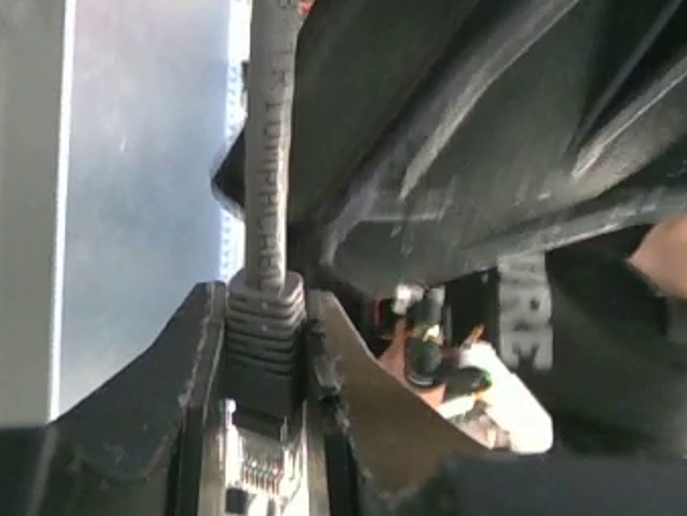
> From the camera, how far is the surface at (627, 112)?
That's 0.110 meters.
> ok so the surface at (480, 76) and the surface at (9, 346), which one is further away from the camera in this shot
Probably the surface at (9, 346).
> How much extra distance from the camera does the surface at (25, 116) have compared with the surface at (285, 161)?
About 0.245 meters.
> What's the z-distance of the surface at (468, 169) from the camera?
That's 0.107 meters.
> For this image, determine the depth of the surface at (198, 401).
It's about 0.095 meters away.
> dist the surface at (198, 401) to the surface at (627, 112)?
Close to 0.069 meters.
